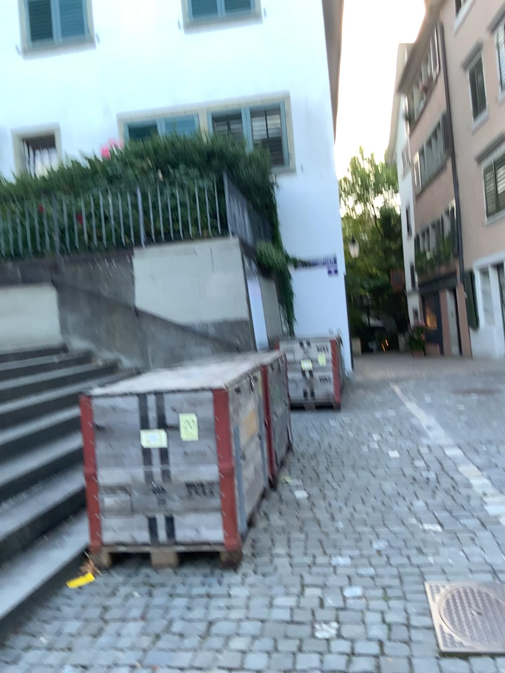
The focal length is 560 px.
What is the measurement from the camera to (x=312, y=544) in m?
3.01

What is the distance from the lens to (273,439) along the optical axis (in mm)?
4277

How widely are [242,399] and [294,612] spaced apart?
138cm

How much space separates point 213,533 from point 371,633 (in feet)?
3.17

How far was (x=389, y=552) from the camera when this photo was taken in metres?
2.85

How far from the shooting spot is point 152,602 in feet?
8.31

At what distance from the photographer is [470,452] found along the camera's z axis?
14.6ft

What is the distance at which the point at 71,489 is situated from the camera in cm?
361

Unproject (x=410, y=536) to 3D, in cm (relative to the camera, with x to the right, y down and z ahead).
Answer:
(86, 112, 301)

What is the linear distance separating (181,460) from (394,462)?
6.85 feet

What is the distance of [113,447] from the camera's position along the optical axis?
2973 millimetres

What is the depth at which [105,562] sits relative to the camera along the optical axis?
2.95m

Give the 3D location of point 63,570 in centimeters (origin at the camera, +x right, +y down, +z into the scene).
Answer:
(-96, 123, 285)

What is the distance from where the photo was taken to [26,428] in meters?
4.30

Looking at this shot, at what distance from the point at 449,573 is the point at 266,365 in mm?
1927

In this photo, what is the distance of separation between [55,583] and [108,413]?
0.86m

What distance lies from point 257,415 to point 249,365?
358mm

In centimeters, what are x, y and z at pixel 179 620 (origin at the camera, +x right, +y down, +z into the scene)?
(-31, 124, 237)
